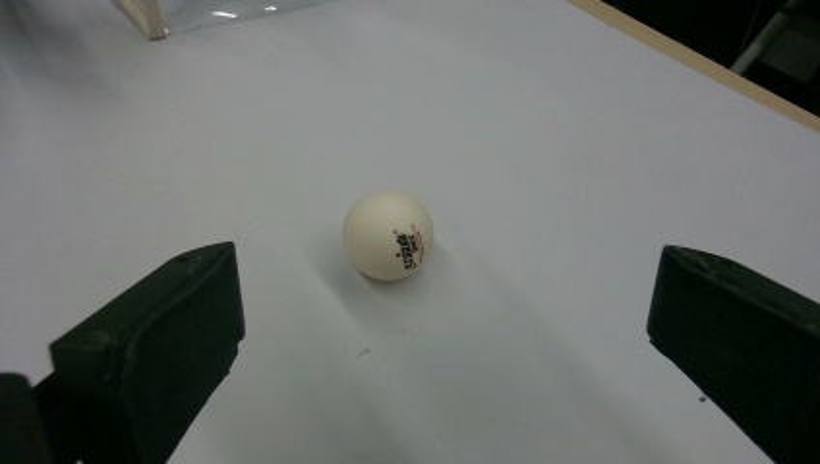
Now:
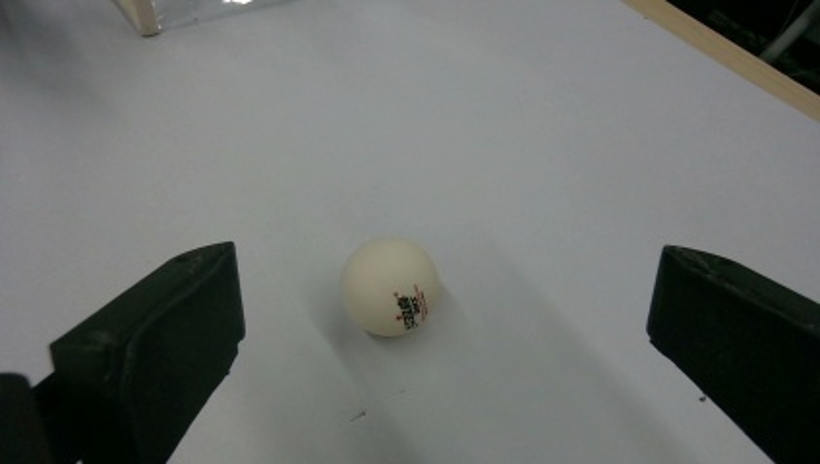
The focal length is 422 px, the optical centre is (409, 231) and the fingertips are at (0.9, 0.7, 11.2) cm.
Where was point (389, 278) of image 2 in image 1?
[388, 219]
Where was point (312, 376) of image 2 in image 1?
[316, 320]
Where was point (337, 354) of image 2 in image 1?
[339, 300]
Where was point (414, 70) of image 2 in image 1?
[405, 68]
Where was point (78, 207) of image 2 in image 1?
[88, 181]
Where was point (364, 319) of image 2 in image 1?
[365, 261]
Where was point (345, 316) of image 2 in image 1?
[346, 267]
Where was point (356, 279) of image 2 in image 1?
[357, 223]
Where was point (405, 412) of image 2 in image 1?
[406, 349]
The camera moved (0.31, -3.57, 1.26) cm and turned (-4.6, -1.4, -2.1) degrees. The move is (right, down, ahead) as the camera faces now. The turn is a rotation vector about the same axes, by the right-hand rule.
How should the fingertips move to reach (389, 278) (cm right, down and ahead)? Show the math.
Match in image 1: (388, 219)
Lens distortion: small
Corrected for the turn = (388, 219) rotated by (4.6, 1.4, 2.1) degrees = (399, 184)
Parallax in y = 184 - 278 = -94 px
Pixels from centre = 184 - 231 = -47 px
Depth = (focal length * move down - pixels from centre * move ahead) / parallax = (422 * (-3.57) - (-47) * 1.26) / (-94) = (-1506.54 - (-59.22)) / (-94) = -1447.32 / (-94) = 15.4 cm
Right of the camera = (x - centre x) * depth / focal length = (389 - 409) * 15.4 / 422 = -0.7 cm
Down from the camera = (y - centre y) * depth / focal length = (278 - 231) * 15.4 / 422 = 1.7 cm
From the fingertips = (right, down, depth) - fingertips = (-0.7, 1.7, 15.4) - (0.9, 0.7, 11.2) = (-1.6, 1.0, 4.2) cm
Would the fingertips close on that exact spot? no
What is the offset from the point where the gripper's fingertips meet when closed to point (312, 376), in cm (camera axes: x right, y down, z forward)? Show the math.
Match in image 1: (316, 320)
Lens distortion: small
Corrected for the turn = (316, 320) rotated by (4.6, 1.4, 2.1) degrees = (325, 282)
Parallax in y = 282 - 376 = -94 px
Pixels from centre = 282 - 231 = 51 px
Depth = (focal length * move down - pixels from centre * move ahead) / parallax = (422 * (-3.57) - 51 * 1.26) / (-94) = (-1506.54 - 64.26) / (-94) = -1570.8 / (-94) = 16.7 cm
Right of the camera = (x - centre x) * depth / focal length = (312 - 409) * 16.7 / 422 = -3.8 cm
Down from the camera = (y - centre y) * depth / focal length = (376 - 231) * 16.7 / 422 = 5.7 cm
From the fingertips = (right, down, depth) - fingertips = (-3.8, 5.7, 16.7) - (0.9, 0.7, 11.2) = (-4.7, 5.0, 5.5) cm
Would the fingertips close on that exact spot? no
